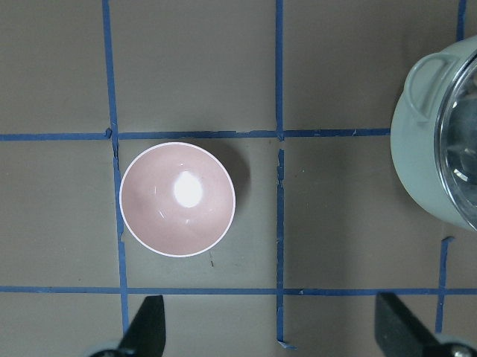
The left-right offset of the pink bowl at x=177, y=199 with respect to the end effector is 10 centimeters to the left.
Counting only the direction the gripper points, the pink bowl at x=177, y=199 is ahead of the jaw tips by 34 centimeters.
